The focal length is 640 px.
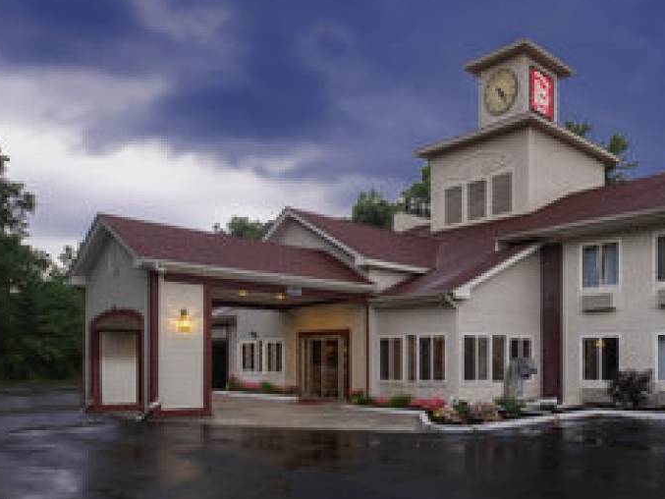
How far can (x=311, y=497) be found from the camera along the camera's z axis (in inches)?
324

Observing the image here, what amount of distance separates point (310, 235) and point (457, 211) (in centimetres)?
669

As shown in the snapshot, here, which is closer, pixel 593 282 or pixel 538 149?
pixel 593 282

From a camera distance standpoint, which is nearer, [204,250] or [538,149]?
[204,250]

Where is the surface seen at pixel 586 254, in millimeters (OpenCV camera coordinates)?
(8209, 180, 20837)

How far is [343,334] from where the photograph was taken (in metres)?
22.9

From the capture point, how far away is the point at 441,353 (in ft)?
64.0

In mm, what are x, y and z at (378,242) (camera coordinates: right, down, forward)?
(1752, -274, 24432)

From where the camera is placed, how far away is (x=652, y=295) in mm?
18983

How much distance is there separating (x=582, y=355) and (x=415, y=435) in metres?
8.53

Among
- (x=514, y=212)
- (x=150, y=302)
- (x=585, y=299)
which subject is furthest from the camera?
(x=514, y=212)

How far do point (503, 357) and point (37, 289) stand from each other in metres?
36.1

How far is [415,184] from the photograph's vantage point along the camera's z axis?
163 ft

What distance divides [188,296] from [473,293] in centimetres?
856

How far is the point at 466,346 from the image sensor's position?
19397 mm

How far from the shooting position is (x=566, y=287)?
2106 cm

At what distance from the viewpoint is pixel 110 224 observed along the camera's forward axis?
62.0 ft

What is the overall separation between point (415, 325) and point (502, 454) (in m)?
8.81

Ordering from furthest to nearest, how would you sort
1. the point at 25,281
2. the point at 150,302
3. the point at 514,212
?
1. the point at 25,281
2. the point at 514,212
3. the point at 150,302

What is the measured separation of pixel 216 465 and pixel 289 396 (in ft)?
45.0

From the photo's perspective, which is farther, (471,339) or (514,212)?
(514,212)

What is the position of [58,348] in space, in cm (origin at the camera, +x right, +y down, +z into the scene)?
(-1888, 681, 4371)

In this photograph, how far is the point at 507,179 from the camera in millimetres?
25888
